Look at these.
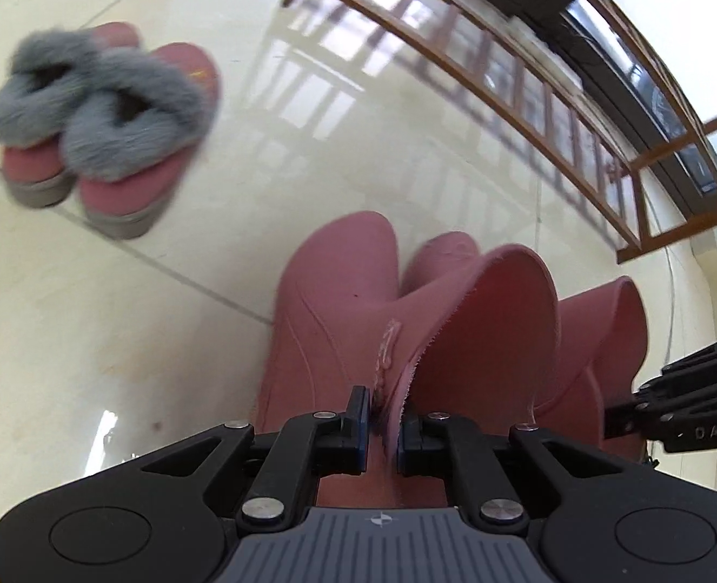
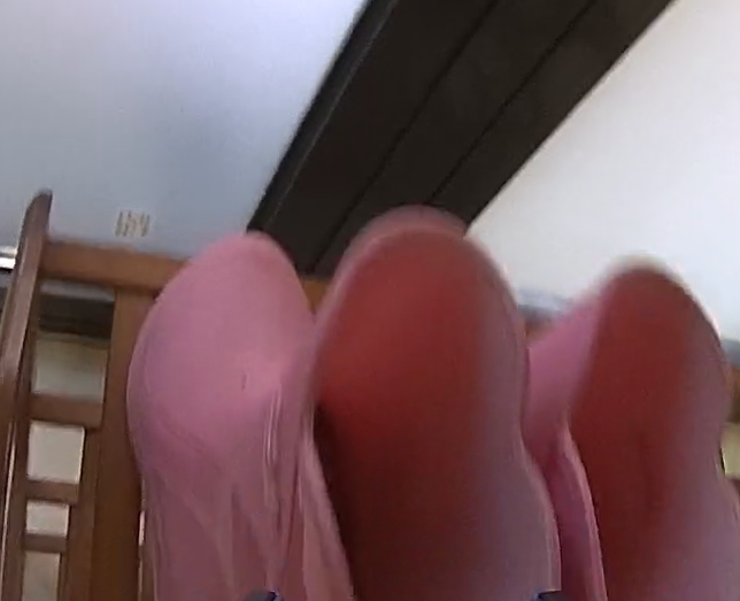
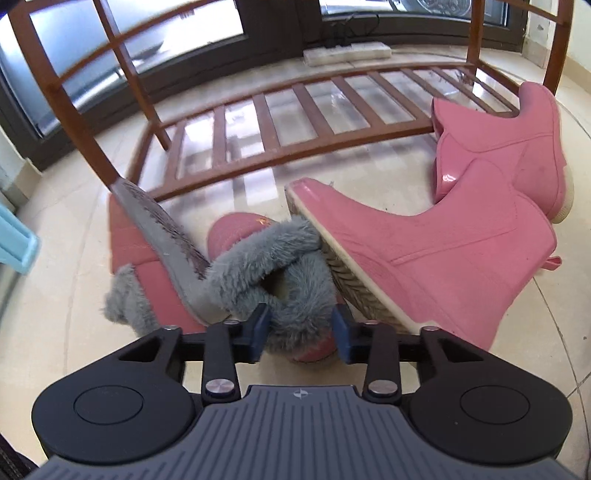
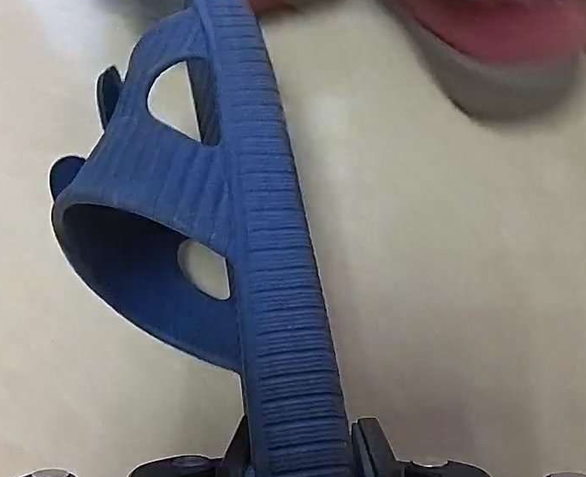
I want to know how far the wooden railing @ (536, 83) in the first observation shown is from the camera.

60.9 cm

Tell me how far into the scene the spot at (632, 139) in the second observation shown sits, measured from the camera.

81.4 cm

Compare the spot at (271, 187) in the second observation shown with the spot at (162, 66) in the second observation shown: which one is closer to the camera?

the spot at (162, 66) in the second observation shown

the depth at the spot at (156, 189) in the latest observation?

13.5 cm

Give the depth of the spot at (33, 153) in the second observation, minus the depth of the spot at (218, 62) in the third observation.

24.0 cm

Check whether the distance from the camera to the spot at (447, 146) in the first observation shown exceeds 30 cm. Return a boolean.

true

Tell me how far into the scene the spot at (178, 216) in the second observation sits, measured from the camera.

92.9 cm

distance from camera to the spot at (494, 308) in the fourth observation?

21.3 cm

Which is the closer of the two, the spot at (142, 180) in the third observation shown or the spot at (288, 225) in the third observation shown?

the spot at (288, 225) in the third observation shown

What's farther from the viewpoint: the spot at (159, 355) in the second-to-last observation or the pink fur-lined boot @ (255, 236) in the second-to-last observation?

the pink fur-lined boot @ (255, 236) in the second-to-last observation

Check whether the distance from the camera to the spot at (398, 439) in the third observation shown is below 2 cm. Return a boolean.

false

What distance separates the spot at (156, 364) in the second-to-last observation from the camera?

6.5 cm

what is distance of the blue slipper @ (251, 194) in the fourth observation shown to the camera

13.0 cm

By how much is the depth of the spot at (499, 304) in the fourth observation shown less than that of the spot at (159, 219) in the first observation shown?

7.4 cm

